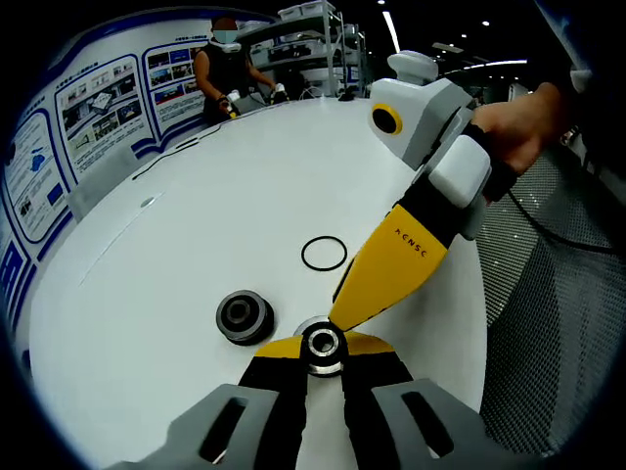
Can you see a metal wheel? Answer: yes
